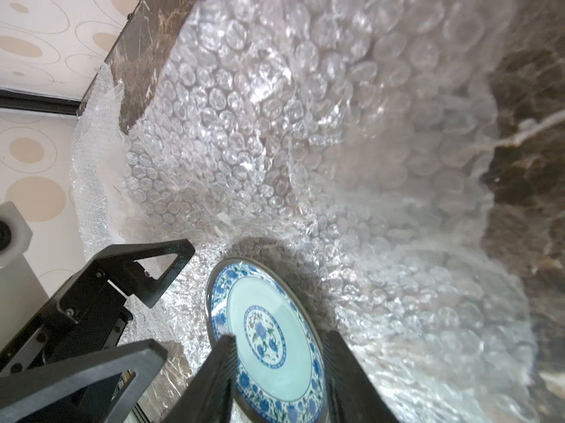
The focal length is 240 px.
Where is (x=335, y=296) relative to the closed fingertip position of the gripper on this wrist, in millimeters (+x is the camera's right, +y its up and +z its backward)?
(37, -4, -69)

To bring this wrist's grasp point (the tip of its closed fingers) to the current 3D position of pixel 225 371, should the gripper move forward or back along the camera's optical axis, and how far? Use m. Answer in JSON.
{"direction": "back", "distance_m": 0.018}

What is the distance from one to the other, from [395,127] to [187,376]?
41.5cm

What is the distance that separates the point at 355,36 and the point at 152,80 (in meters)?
0.269

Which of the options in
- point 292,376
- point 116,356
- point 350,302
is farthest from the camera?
point 292,376

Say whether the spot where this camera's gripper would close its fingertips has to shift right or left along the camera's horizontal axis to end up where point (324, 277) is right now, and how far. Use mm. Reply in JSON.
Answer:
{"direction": "right", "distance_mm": 30}

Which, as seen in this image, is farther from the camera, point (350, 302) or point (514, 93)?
point (350, 302)

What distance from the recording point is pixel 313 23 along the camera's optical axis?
0.145m

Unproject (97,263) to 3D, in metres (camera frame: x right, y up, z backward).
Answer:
(-0.162, -0.043, -0.205)

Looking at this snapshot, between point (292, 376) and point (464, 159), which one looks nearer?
point (464, 159)

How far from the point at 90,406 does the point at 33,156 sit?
700 millimetres

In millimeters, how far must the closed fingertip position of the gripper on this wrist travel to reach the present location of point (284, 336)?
117

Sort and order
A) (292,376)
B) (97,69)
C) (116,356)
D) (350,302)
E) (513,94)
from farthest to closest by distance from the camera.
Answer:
1. (97,69)
2. (292,376)
3. (350,302)
4. (116,356)
5. (513,94)

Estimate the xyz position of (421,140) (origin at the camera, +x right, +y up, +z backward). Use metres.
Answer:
(0.068, 0.033, -0.118)

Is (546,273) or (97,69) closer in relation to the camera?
(546,273)

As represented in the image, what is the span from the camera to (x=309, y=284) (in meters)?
0.179

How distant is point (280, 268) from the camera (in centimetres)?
19.6

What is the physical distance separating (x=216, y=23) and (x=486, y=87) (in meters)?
0.204

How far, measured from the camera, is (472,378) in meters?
0.119

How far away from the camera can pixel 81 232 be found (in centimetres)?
51.6

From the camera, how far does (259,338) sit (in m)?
0.225

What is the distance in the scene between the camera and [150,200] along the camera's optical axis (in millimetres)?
351

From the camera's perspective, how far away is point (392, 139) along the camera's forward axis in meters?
0.126

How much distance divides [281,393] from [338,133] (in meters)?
0.211

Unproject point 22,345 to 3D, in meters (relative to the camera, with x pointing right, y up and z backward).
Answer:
(-0.165, -0.080, -0.148)

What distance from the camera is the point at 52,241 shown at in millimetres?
598

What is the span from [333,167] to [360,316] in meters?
0.091
